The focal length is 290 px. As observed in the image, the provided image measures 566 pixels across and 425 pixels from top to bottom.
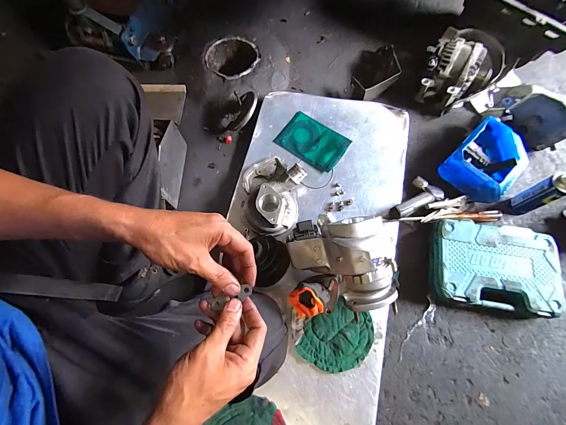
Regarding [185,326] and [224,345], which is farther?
[185,326]

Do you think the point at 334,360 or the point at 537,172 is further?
the point at 537,172

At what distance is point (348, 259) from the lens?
507 mm

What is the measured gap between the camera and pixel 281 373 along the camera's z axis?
1.986 feet

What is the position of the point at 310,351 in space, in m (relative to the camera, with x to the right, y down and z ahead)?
(0.057, 0.297, 0.609)

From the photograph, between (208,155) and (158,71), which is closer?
(208,155)

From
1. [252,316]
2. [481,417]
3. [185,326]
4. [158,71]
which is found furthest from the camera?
[158,71]

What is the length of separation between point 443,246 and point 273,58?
2.441ft

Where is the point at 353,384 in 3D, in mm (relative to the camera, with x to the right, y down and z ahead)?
(145, 356, 589)

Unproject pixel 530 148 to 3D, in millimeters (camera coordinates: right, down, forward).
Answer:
(705, -182, 825)

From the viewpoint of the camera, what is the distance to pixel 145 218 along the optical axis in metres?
0.29

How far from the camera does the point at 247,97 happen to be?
2.675ft

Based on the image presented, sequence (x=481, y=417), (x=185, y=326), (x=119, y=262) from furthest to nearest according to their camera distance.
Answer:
1. (x=481, y=417)
2. (x=119, y=262)
3. (x=185, y=326)

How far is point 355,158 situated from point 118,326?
25.91 inches

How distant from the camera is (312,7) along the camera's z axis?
1030mm

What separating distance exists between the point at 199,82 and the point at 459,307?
0.96 metres

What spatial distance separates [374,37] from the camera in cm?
96.5

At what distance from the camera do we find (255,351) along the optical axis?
30.1 centimetres

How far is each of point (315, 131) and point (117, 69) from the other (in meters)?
0.54

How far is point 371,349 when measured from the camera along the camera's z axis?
615 millimetres

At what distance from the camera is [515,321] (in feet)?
2.17

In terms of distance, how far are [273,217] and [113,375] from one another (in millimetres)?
410

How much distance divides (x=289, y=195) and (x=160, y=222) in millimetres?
461
